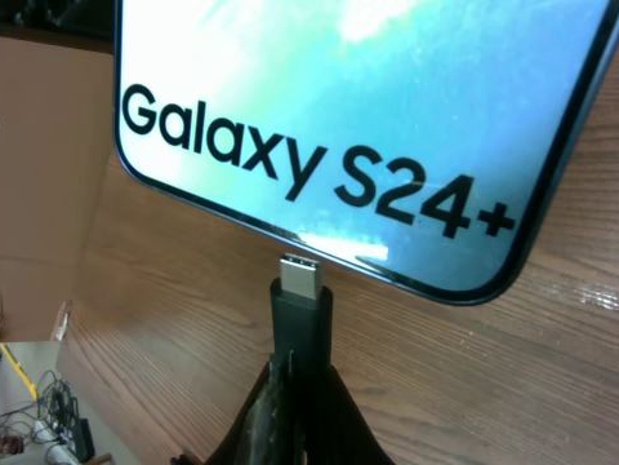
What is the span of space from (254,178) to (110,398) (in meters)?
0.727

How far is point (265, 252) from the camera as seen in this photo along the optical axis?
0.513 m

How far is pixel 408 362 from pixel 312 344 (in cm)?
32.6

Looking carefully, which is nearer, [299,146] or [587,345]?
[299,146]

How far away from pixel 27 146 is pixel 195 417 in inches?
19.70

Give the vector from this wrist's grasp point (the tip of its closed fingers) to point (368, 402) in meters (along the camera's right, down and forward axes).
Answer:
(0.056, 0.129, 0.308)

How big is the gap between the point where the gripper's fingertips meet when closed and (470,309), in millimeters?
300

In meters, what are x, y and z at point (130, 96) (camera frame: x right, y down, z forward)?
(-0.035, -0.026, 0.081)

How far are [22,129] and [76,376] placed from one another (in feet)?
1.410

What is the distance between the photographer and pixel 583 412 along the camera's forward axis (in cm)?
30.0

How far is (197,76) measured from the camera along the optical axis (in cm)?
7.3

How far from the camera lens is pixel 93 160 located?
74.8 cm

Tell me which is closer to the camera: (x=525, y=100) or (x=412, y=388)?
(x=525, y=100)

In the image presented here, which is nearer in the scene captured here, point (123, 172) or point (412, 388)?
point (412, 388)

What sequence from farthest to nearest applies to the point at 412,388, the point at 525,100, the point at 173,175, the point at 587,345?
the point at 412,388, the point at 587,345, the point at 173,175, the point at 525,100

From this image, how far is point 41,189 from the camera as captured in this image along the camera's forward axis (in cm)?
69.9

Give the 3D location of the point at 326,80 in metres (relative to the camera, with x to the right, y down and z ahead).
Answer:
(0.003, -0.023, 0.063)

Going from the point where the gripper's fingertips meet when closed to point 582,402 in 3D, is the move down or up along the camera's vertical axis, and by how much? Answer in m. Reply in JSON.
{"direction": "down", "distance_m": 0.089}

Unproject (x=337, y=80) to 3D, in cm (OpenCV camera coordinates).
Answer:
(0.4, -2.3, 6.2)

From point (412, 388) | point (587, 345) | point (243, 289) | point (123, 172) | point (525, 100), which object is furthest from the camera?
point (123, 172)

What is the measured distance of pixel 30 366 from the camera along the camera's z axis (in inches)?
100.74

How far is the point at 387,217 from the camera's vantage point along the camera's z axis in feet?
0.207

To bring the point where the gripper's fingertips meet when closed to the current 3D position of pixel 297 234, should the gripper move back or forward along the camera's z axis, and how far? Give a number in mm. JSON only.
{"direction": "back", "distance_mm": 24}

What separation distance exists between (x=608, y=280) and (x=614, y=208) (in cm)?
5.4

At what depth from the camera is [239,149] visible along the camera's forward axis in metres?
0.073

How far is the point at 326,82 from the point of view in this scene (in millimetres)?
63

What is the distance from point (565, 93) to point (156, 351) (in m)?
0.650
